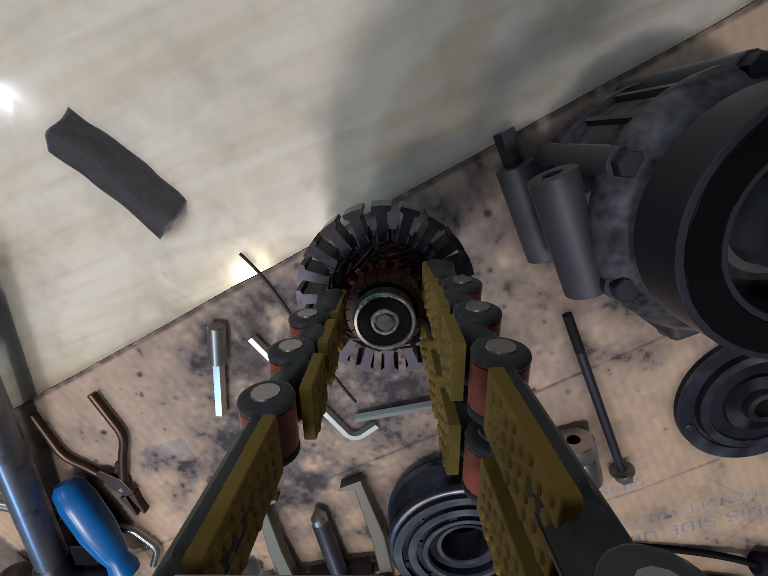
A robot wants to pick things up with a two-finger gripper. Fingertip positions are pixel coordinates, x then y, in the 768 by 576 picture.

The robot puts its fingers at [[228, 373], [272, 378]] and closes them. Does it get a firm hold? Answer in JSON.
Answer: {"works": false, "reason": "finger_hits_object"}

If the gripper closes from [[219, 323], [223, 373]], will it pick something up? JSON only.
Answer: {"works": false, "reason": "too_narrow"}

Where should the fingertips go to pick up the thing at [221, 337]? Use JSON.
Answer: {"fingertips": [[201, 366], [245, 369]]}

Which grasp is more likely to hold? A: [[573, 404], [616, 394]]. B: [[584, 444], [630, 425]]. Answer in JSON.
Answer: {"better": "A", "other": "blocked"}

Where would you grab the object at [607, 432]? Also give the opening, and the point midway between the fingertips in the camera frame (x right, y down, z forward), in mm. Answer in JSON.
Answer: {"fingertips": [[575, 405], [613, 390]], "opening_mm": 29, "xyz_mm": [157, 82, 307]}

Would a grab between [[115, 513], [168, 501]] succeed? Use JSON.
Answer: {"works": false, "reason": "off_balance"}

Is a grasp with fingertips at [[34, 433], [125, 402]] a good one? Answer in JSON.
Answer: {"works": true}

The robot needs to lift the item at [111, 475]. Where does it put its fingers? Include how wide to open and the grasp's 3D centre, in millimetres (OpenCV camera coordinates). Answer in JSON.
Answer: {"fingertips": [[43, 445], [127, 406]], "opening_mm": 86, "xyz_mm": [-238, 110, 325]}

